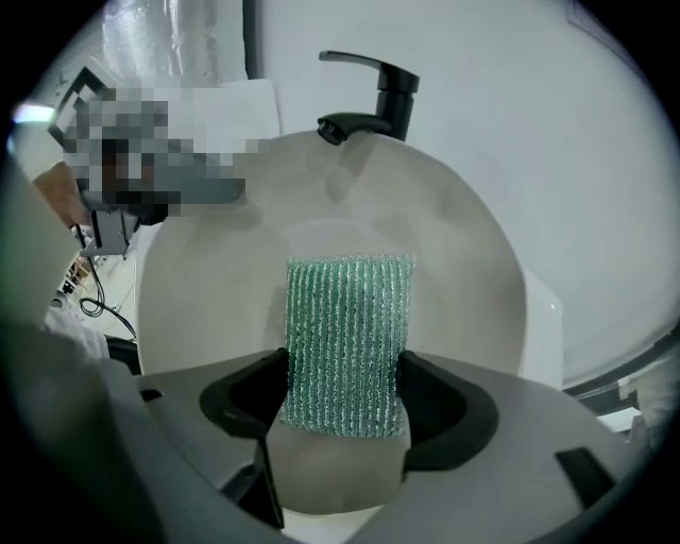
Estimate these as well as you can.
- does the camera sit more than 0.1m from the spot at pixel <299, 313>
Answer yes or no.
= No
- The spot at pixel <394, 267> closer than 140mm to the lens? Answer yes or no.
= Yes
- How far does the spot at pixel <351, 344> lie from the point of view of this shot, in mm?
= 79
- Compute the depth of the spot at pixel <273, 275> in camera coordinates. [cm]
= 20.2
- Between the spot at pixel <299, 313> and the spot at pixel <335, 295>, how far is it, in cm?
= 2.3
